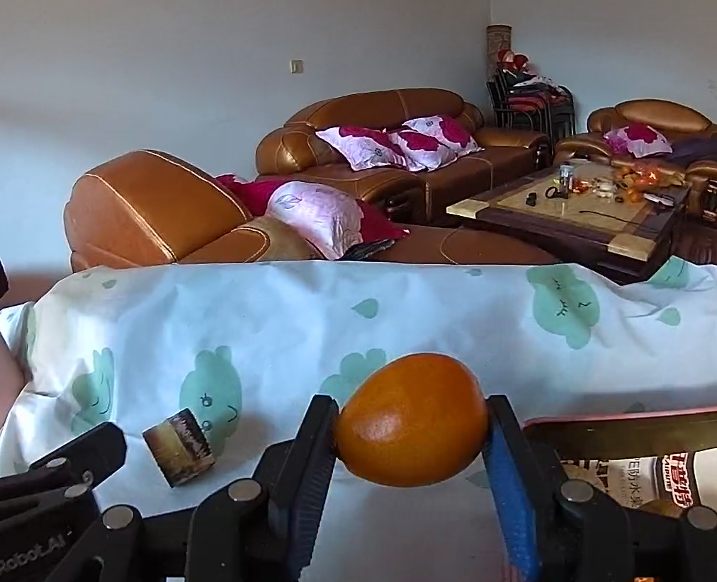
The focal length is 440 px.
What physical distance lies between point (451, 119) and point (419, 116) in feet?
0.955

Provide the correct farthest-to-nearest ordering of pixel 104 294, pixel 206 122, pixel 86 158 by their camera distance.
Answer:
pixel 206 122
pixel 86 158
pixel 104 294

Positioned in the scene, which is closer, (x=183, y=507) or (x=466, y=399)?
(x=466, y=399)

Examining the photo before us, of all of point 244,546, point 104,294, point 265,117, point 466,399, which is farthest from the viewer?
point 265,117

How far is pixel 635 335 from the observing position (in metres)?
0.190

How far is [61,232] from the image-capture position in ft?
5.985

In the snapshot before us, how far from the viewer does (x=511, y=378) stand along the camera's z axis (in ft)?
0.682

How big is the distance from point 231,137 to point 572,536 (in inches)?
104.07

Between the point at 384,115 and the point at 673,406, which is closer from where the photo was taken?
the point at 673,406

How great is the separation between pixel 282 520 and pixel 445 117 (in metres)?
3.313

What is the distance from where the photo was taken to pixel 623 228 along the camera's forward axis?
1.294 metres

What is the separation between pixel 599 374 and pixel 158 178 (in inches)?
47.50

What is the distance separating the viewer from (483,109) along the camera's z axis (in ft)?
12.945

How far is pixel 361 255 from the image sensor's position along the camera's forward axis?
4.451 feet

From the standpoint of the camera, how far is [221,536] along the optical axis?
0.207 ft

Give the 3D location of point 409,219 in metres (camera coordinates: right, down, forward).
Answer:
(0.251, -0.361, 2.156)

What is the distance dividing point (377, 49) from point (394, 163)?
1.323 m

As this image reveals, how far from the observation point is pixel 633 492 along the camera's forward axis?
154 millimetres

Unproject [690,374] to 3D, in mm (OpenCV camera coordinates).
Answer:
(171, 44, 175)

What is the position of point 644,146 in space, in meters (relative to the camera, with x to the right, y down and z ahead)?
(2.117, -1.107, 2.625)

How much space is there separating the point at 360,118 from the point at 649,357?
2725mm

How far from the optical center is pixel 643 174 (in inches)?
65.43

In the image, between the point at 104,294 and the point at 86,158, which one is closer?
the point at 104,294
